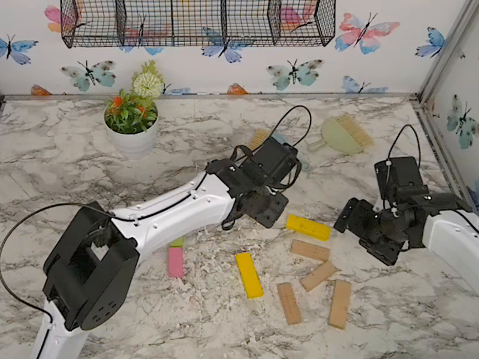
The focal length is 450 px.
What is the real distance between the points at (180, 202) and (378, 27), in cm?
79.7
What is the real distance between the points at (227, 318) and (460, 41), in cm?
85.8
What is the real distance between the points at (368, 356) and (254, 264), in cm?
26.1
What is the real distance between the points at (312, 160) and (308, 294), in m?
0.335
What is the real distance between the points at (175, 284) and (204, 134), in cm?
40.1
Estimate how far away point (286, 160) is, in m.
0.708
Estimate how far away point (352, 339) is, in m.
0.841
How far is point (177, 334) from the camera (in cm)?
84.7
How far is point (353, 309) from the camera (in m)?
0.877
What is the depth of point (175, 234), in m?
0.572
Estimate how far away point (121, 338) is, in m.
0.840
